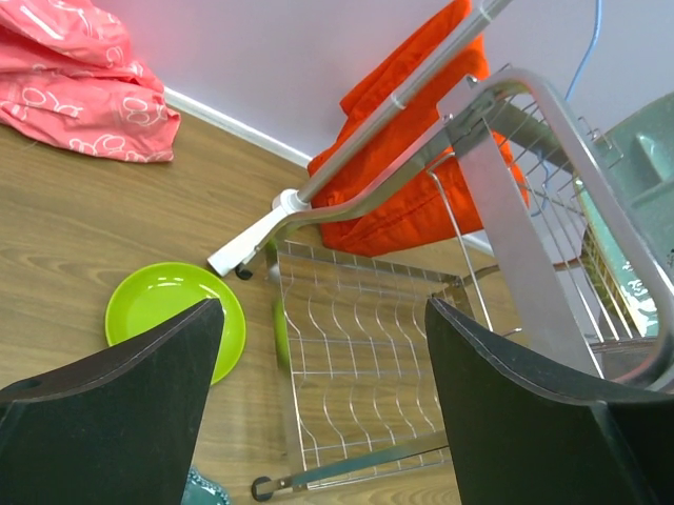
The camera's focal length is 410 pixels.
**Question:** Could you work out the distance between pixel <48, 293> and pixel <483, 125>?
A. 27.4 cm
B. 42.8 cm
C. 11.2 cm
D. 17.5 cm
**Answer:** B

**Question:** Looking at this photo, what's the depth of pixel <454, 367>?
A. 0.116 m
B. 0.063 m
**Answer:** A

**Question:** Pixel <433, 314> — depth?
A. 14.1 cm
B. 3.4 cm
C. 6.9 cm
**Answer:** A

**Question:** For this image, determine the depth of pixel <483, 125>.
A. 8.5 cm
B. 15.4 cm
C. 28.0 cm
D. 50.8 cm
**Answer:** C

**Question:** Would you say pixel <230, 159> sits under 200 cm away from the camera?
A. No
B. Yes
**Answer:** B

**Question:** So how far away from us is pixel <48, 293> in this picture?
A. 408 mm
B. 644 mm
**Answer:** A

